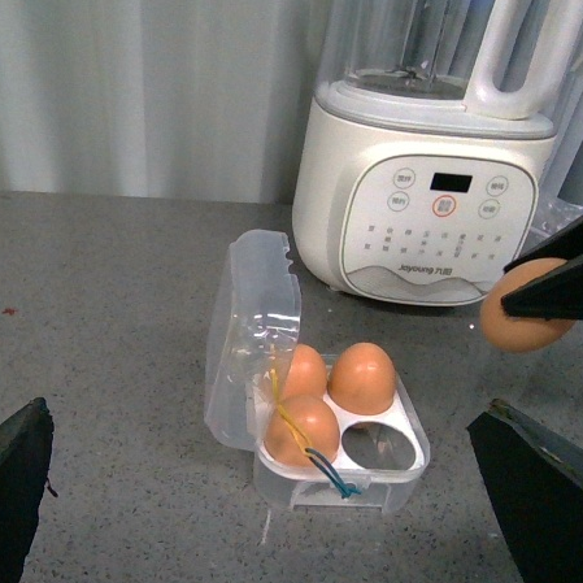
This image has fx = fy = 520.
> The distance from the gripper fingertips to the egg near (x=362, y=378) is what (millimeters)? Reply in plain English.
Around 224mm, I'd say.
> Going 100mm along the direction the fingers point: short of the box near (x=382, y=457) still? Yes or no?
yes
> Lateral offset direction of the box relative to the TCP: left or right? Reply in plain English.
It's right for the box.
> Before grasping, in my camera's picture, do I need to go up or down to point straight at the box? Reply in plain English.
It's down.
